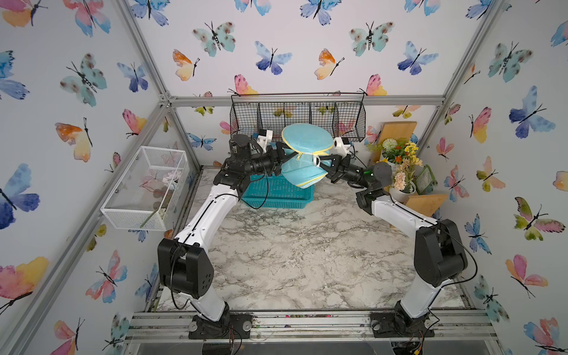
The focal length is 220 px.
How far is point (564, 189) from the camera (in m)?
0.545
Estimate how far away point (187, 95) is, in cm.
95.3
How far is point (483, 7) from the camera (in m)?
0.729
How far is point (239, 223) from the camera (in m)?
1.013
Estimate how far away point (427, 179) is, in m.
1.121
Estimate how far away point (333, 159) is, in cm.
68.7
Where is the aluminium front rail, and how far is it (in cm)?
(462, 325), 76.3 cm
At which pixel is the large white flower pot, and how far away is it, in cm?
(396, 148), 99.4 cm
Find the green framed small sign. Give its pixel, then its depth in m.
(426, 178), 1.126 m
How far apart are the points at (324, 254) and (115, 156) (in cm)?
82.8
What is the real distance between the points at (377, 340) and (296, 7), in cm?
112.6
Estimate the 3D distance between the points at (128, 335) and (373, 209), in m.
0.893
